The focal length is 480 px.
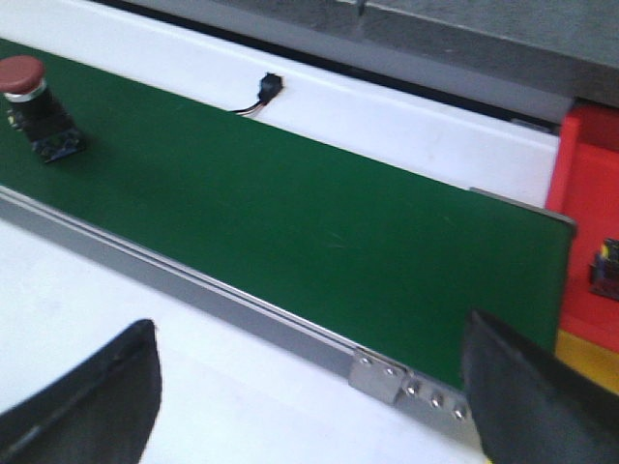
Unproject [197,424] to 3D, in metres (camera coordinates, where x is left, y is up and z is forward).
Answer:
(0.075, -0.140, 0.329)

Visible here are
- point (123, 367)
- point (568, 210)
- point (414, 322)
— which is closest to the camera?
point (123, 367)

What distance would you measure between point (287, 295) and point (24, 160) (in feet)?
0.78

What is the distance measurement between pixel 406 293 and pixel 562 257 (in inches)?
4.52

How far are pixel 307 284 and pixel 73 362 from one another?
0.18m

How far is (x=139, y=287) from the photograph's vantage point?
15.34 inches

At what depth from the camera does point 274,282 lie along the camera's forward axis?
0.32 metres

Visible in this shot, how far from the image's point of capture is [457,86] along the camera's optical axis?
51.1cm

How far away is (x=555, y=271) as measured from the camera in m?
0.32

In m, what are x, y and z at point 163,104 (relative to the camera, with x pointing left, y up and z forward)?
(0.124, 0.101, 0.416)

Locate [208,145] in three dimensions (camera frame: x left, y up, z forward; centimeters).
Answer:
(8.0, 6.1, 38.8)

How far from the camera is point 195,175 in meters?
0.37

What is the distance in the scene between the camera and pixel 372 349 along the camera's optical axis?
29.0cm

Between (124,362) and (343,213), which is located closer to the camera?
(124,362)

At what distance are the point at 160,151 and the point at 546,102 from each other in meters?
0.38

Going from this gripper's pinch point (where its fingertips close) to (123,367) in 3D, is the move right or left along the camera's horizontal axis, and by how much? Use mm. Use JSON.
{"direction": "left", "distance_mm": 38}

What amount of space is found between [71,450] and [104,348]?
25 mm

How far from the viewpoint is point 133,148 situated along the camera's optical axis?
0.38 m

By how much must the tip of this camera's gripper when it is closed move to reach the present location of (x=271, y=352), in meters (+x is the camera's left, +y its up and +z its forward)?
(0.030, -0.067, 0.243)

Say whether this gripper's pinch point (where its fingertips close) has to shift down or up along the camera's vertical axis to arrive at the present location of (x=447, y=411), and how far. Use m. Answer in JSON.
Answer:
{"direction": "down", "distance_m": 0.082}

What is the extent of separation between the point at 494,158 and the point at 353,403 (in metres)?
0.28

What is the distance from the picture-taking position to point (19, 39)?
59.4 centimetres

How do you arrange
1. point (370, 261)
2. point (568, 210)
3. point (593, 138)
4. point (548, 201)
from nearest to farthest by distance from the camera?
point (370, 261) < point (548, 201) < point (568, 210) < point (593, 138)

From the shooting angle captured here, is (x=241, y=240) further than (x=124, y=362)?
Yes

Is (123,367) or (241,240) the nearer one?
(123,367)

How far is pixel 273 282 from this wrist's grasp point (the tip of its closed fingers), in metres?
0.20

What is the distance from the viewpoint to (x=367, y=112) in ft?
1.70
